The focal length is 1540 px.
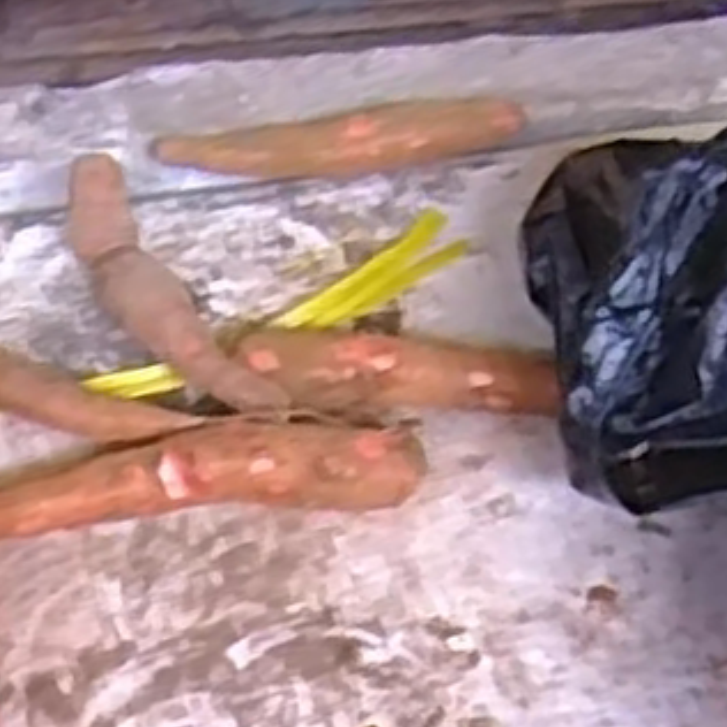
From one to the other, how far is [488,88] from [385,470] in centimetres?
29.3

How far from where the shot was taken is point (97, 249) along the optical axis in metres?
0.779

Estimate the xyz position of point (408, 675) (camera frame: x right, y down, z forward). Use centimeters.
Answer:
(1.8, 12.9, 65.0)

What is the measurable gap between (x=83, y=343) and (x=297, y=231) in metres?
0.133

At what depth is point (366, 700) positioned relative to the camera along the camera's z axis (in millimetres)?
642

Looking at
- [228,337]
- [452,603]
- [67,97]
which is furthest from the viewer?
[67,97]

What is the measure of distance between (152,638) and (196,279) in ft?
0.674

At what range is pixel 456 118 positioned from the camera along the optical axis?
33.06 inches

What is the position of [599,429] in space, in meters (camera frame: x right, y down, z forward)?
(0.097, 0.027, 0.641)

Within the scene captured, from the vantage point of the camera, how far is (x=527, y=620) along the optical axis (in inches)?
26.37

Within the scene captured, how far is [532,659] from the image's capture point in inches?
25.89

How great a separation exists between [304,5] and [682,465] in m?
1.197

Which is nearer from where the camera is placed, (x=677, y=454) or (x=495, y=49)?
(x=677, y=454)

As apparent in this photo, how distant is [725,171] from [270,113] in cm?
30.4

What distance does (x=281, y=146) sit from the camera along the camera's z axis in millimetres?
818

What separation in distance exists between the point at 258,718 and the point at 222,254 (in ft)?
0.866

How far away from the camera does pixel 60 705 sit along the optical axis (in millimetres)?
635

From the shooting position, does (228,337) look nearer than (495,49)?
Yes

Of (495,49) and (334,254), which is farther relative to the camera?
(495,49)

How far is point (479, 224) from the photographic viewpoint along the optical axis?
32.20 inches

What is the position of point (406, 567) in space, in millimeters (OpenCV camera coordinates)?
(18, 89, 683)

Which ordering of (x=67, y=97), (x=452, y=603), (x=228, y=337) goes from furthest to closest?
(x=67, y=97) > (x=228, y=337) > (x=452, y=603)

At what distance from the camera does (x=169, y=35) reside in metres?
1.734
